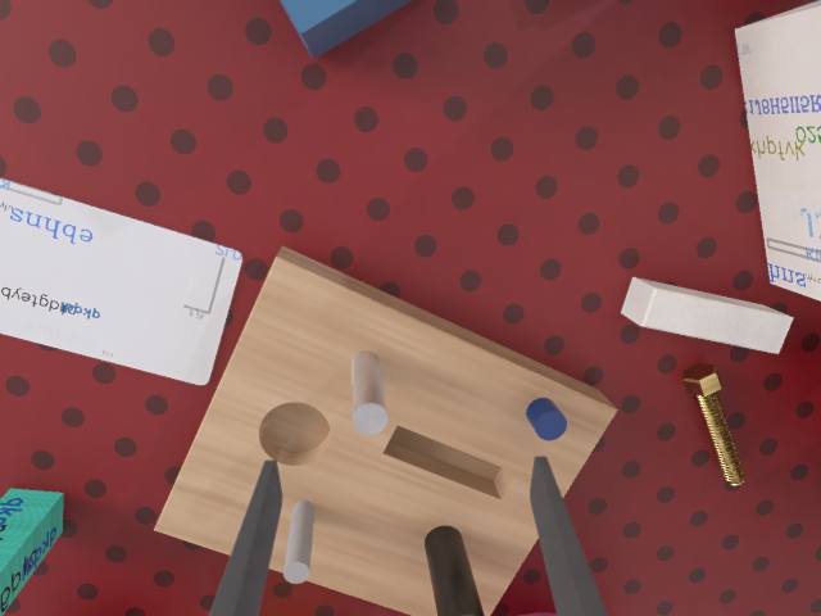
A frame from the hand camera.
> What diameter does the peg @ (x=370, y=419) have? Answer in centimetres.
1.0
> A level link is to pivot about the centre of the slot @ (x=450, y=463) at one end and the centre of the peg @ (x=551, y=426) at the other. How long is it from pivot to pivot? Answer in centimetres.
3.9
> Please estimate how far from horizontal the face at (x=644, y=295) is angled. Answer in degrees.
89
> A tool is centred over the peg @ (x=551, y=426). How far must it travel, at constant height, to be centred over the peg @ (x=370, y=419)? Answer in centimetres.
6.8
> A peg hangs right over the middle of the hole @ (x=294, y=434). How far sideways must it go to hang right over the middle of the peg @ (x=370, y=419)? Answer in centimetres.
3.7
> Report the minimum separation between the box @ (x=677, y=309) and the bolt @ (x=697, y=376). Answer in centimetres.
1.2
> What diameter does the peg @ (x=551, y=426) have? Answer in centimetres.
1.2
